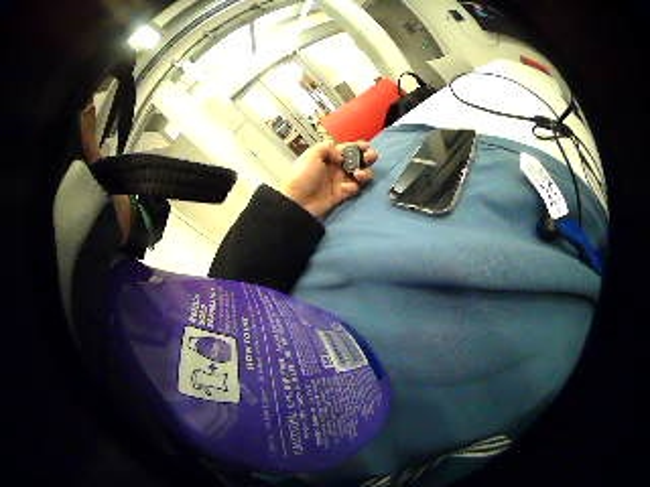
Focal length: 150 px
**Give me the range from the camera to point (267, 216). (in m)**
It's about 0.153 m away.

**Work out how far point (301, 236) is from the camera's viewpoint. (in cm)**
About 16.5 cm from the camera.

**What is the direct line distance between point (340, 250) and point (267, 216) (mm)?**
Somewhere around 83 mm.

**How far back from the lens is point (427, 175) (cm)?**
13.6 cm.

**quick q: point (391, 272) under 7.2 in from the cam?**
Yes.

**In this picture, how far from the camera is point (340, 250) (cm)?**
14.5 cm from the camera.

